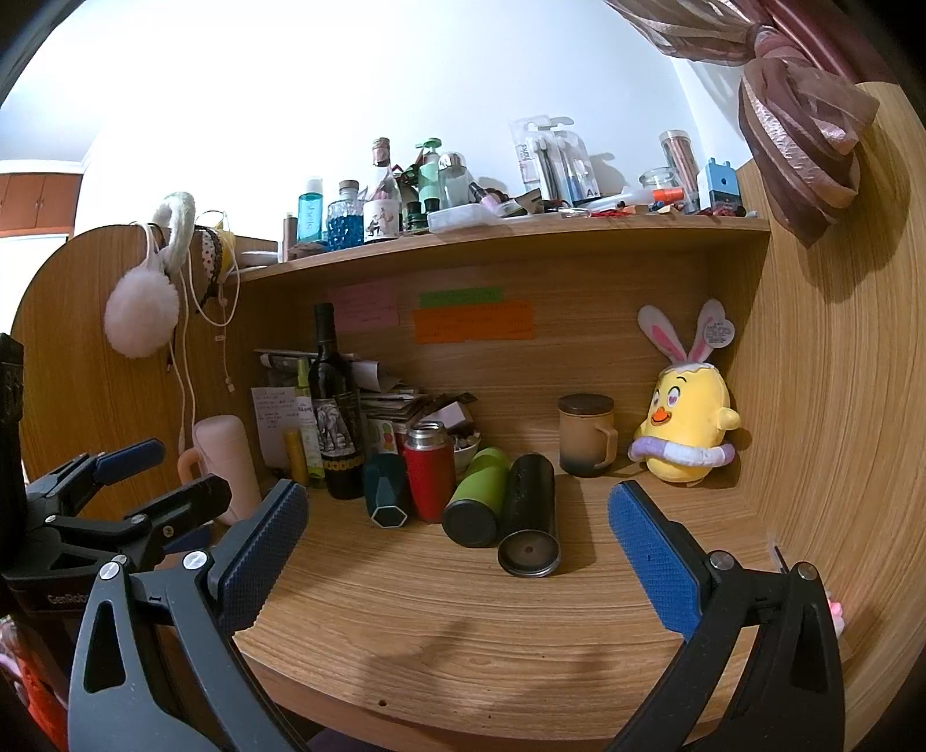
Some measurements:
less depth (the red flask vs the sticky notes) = red flask
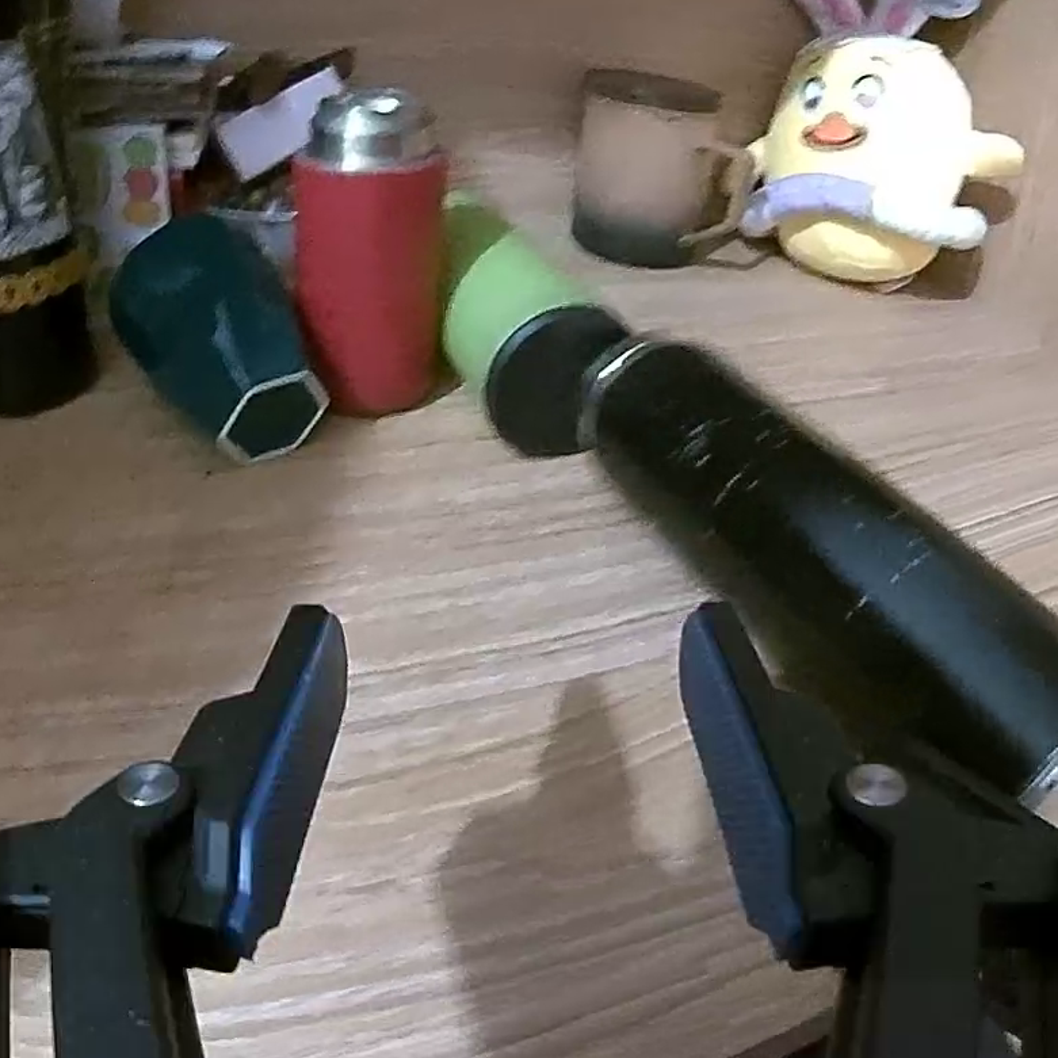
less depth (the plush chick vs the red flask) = red flask
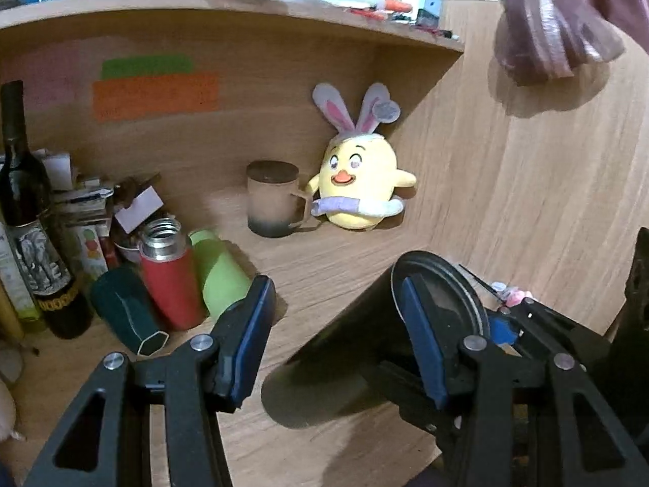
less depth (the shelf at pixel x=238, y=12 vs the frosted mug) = shelf
